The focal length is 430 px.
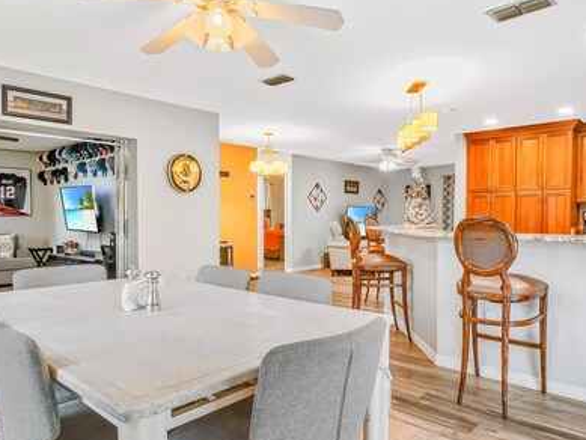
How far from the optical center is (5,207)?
8.12 metres

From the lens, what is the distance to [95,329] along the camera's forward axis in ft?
5.05

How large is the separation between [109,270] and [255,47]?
12.6 feet

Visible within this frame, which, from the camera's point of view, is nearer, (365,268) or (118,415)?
(118,415)

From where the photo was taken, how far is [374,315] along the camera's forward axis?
5.22 ft

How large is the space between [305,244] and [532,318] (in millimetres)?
6759

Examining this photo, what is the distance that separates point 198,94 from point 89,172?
10.4 feet

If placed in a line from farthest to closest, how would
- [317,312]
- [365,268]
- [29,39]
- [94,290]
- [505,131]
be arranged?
[505,131]
[365,268]
[29,39]
[94,290]
[317,312]

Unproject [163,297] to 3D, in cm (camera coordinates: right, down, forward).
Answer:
(-62, 38, 211)

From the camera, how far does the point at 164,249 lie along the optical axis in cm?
488

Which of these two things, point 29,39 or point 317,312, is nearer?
point 317,312

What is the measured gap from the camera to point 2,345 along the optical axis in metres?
1.14

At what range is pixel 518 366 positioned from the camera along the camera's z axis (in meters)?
2.84

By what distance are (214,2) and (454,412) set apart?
256cm

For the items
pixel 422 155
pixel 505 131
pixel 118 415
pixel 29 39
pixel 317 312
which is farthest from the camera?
pixel 422 155

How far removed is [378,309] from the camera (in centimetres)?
520

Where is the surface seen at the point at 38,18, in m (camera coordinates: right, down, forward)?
(-1.61, -1.27, 2.86)

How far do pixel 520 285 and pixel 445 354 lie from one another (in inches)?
35.8

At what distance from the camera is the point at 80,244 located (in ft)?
24.0

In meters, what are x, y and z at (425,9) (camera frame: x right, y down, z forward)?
(0.80, -1.26, 2.57)

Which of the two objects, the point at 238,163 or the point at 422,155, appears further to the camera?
the point at 422,155

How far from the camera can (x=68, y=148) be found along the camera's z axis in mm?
6967

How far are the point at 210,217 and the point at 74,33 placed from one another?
2599 millimetres
